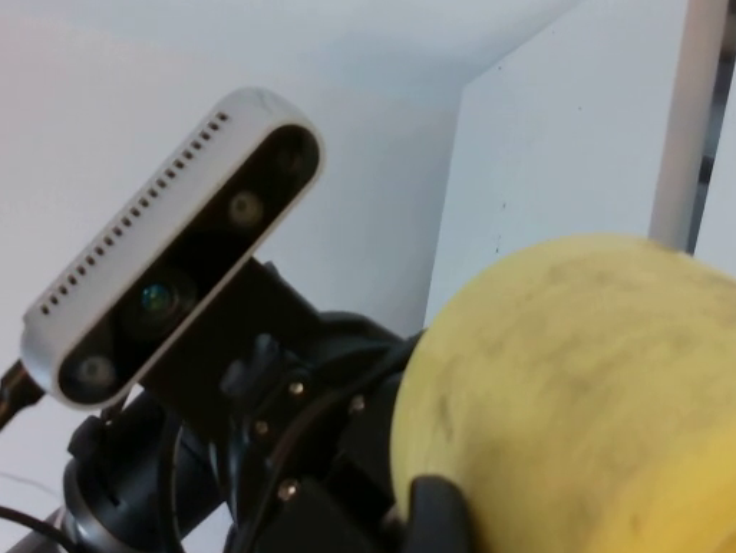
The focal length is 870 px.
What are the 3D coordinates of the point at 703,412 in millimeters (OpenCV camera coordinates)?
(37, 15, 97)

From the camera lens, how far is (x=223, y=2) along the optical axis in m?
1.011

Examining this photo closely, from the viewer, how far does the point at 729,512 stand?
3.60 inches

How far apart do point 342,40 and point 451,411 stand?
996mm

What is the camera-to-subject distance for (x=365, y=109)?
4.122ft

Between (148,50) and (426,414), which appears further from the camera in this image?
(148,50)

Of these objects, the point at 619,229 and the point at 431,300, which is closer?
the point at 619,229

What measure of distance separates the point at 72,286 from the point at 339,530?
8.7 centimetres

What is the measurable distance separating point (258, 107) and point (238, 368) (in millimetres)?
72

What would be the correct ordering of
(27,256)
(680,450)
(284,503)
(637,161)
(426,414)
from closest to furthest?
1. (680,450)
2. (426,414)
3. (284,503)
4. (637,161)
5. (27,256)

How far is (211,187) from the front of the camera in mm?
207

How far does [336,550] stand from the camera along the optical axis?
17.6 cm

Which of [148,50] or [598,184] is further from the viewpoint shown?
[148,50]

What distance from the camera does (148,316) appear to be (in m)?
0.211

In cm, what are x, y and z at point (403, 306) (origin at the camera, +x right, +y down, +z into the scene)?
(5.4, 4.5, 129.5)

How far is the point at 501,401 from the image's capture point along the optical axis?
12.3 centimetres

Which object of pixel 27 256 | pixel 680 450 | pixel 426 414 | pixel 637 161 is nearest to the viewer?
pixel 680 450

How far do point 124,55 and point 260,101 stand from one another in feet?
3.360

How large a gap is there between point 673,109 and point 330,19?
1.526 ft

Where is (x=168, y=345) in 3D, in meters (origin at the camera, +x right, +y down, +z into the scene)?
(-0.050, 0.017, 0.217)

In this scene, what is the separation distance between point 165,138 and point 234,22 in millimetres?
198

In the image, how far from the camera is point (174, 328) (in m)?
0.216

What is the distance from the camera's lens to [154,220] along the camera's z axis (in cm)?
20.7
